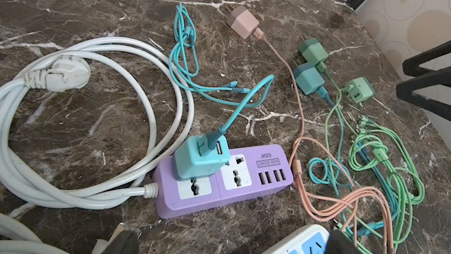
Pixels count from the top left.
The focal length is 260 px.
**Relative to the gripper, is the teal rectangular plastic plug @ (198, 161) on the left side?**
Yep

**Based on the image, should the gripper go right or left to steer clear of the purple plastic power strip?**
Left

